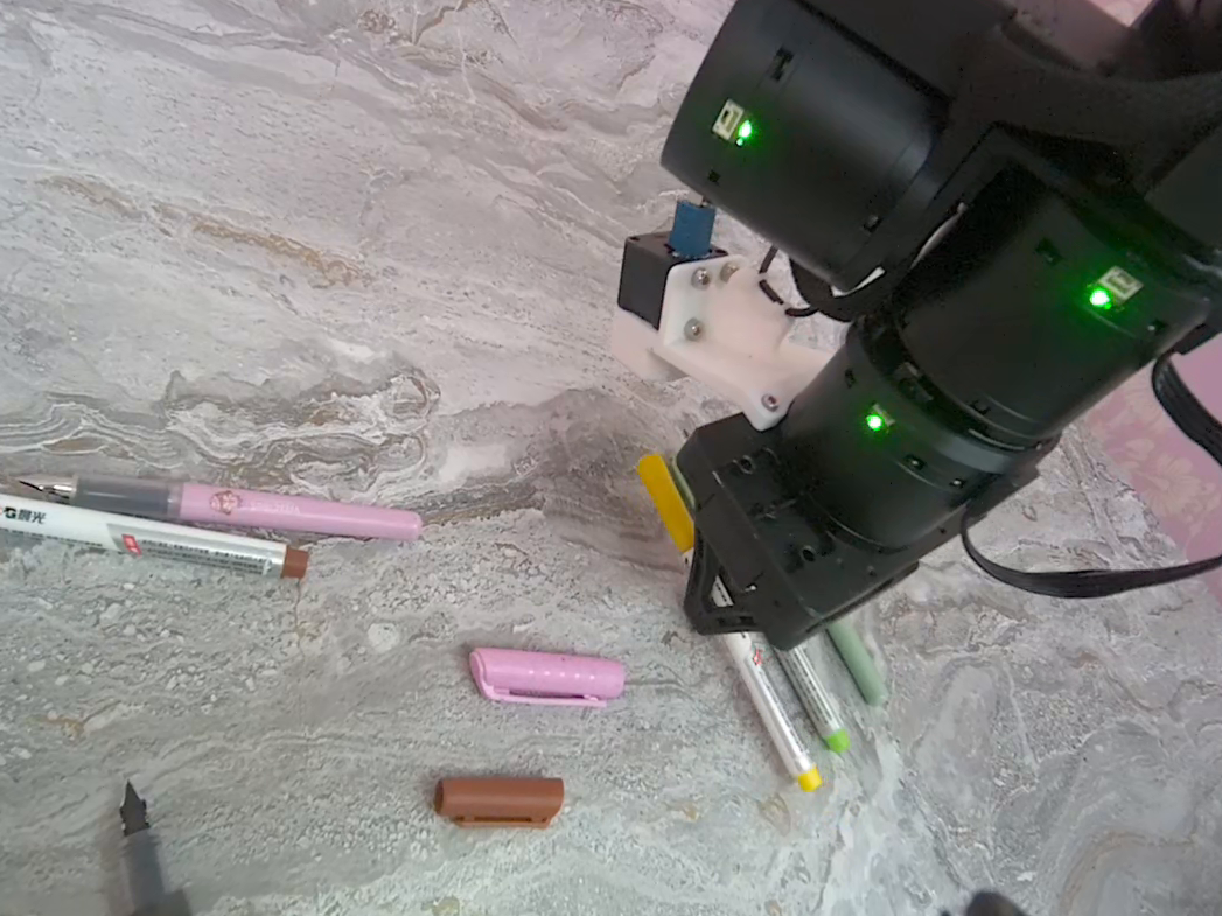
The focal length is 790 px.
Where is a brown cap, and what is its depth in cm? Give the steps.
Pixel: (470, 797)
Opposite edges: (434, 799), (561, 803)
Span in pixels = sqrt((561 - 434)**2 + (803 - 799)**2) = 127 px
True span ~ 4.2 cm
Depth = focal length * true span / span in pixels = 790 * 4.2 / 127 = 26.1 cm
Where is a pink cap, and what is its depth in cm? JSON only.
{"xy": [564, 680], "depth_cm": 28.5}
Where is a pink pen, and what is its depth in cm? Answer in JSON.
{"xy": [167, 500], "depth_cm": 25.3}
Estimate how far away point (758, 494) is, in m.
0.250
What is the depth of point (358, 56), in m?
0.415
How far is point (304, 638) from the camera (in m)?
0.260
